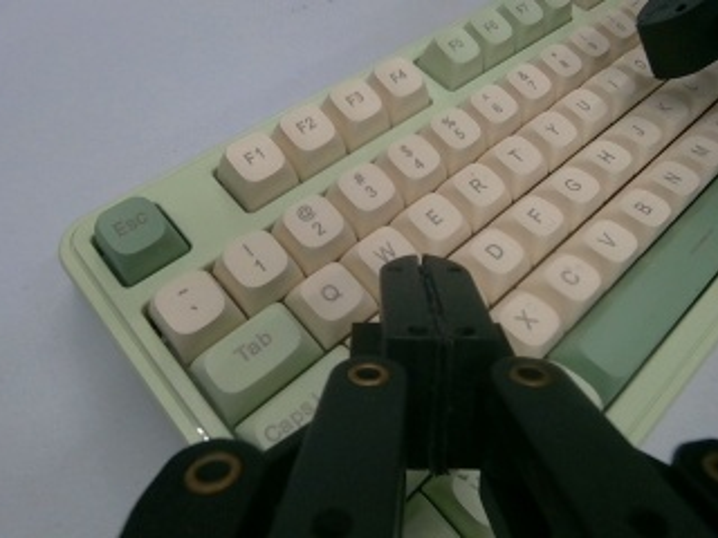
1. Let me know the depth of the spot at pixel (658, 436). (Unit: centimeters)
13.7cm
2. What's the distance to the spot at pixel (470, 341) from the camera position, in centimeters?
7.1cm
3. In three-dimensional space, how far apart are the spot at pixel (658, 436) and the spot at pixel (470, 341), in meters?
0.103m
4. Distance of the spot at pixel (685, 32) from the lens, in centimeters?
14.7cm
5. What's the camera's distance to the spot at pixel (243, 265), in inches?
4.9in
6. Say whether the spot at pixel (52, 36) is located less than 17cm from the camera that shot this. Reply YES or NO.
NO
